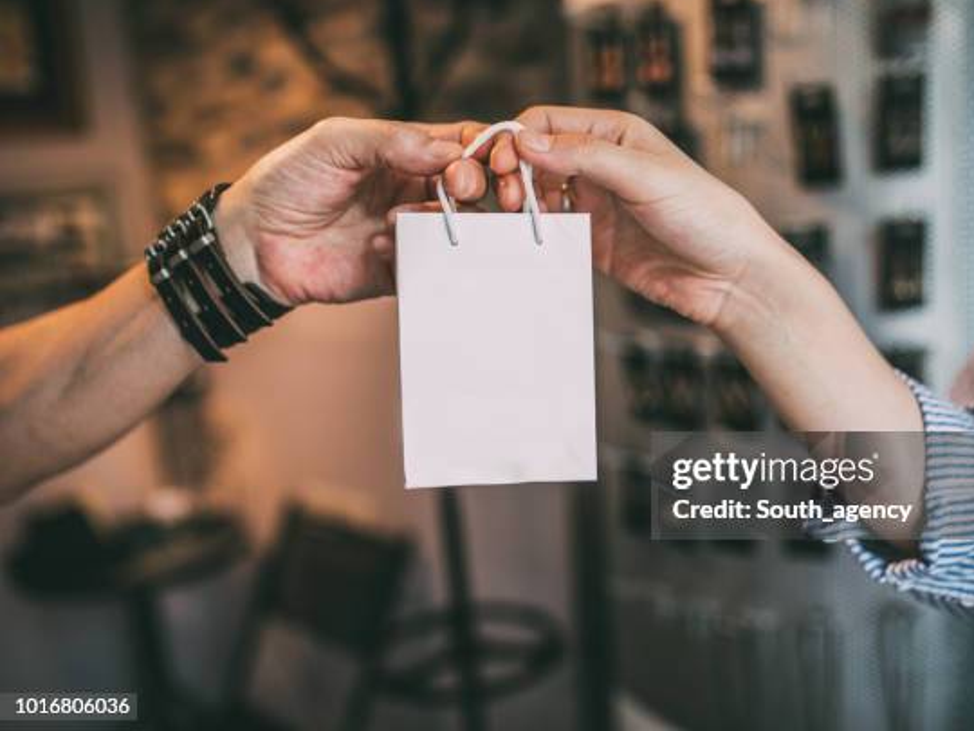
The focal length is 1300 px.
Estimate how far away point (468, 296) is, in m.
0.645
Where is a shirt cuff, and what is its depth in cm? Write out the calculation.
Pixel: (958, 517)
Edge pixels: (955, 605), (964, 410)
Size in the image = √((964 − 955)² + (605 − 410)²) = 195 px
Physical size ≈ 11.4 cm
Depth = focal length × physical size / size in the image = 1300 × 11.4 / 195 = 76.0 cm
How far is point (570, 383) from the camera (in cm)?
65.2
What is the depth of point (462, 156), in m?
0.658
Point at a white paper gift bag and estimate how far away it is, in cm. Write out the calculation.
Pixel: (496, 347)
Edge pixels: (489, 213), (500, 481)
Size in the image = √((500 − 489)² + (481 − 213)²) = 268 px
Physical size ≈ 13.3 cm
Depth = focal length × physical size / size in the image = 1300 × 13.3 / 268 = 64.5 cm
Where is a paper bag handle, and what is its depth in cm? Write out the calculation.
Pixel: (525, 183)
Edge pixels: (459, 244), (522, 125)
Size in the image = √((522 − 459)² + (244 − 125)²) = 135 px
Physical size ≈ 6.7 cm
Depth = focal length × physical size / size in the image = 1300 × 6.7 / 135 = 64.5 cm
